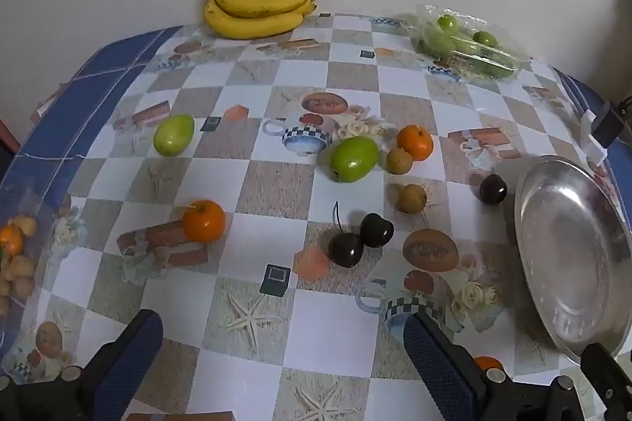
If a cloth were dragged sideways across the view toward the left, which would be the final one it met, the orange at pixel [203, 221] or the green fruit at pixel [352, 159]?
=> the orange
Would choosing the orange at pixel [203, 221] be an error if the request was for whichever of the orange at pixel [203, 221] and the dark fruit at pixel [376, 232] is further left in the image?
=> no
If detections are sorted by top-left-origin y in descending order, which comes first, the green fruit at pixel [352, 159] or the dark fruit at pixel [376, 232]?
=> the dark fruit
